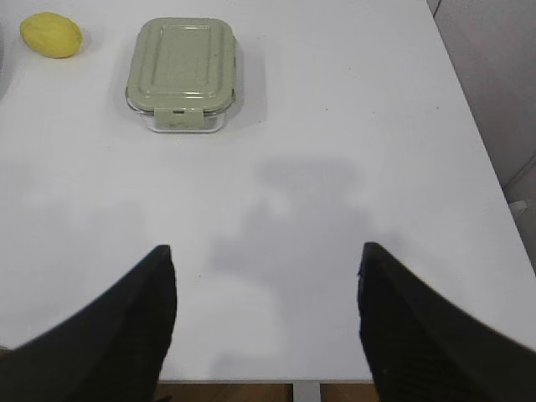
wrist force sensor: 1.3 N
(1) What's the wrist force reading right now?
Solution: 1.3 N
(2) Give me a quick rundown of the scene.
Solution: A white tabletop seen from above, mostly empty, with two dark gripper fingers at the bottom of the frame. Near the top left are a clear container with a grey-green lid and a yellow object by the corner. A grey surface shows past the table's right edge.
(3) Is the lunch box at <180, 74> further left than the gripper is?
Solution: Yes
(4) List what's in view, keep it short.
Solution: White table, lidded container, yellow object, gripper fingers
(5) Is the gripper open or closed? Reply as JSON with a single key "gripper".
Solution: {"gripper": "open"}
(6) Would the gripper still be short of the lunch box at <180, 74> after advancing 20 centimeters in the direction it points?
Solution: Yes
